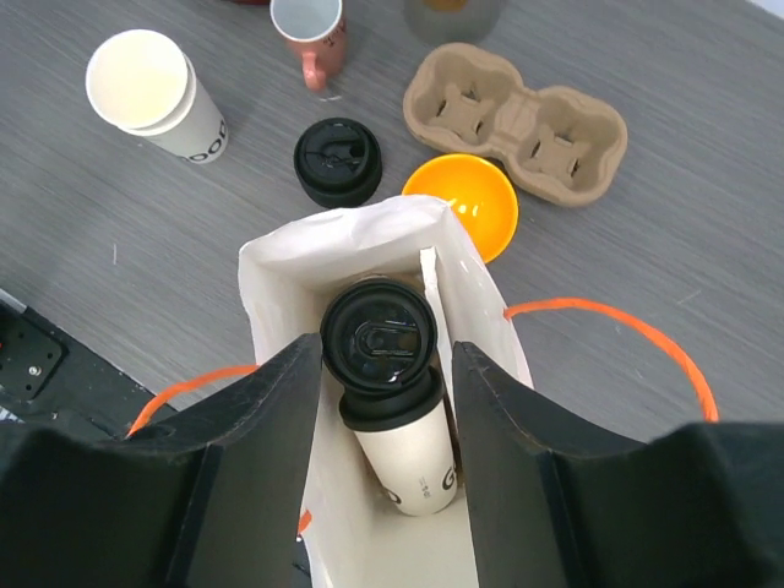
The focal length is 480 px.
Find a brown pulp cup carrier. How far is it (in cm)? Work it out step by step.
Location: (559, 140)
Opposite edges: (413, 79), (617, 169)
Size in pixels = √((617 - 413)² + (169 - 79)²) = 223 px
Physical size ≈ 21.4 cm
Distance = focal length × physical size / size in pixels = 480 × 21.4 / 223 = 46.1 cm
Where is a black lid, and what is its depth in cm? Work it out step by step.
Location: (336, 153)
Opposite edges: (294, 162), (380, 162)
Size in pixels = 380 - 294 = 86 px
Physical size ≈ 8.6 cm
Distance = focal length × physical size / size in pixels = 480 × 8.6 / 86 = 48.0 cm
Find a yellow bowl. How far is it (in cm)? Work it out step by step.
Location: (480, 195)
Opposite edges: (427, 161), (514, 234)
Size in pixels = √((514 - 427)² + (234 - 161)²) = 114 px
Physical size ≈ 10.7 cm
Distance = focal length × physical size / size in pixels = 480 × 10.7 / 114 = 45.1 cm
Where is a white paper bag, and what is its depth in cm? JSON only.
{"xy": [363, 544], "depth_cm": 35.1}
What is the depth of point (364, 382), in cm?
35.0
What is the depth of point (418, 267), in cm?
33.4
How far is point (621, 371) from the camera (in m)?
0.49
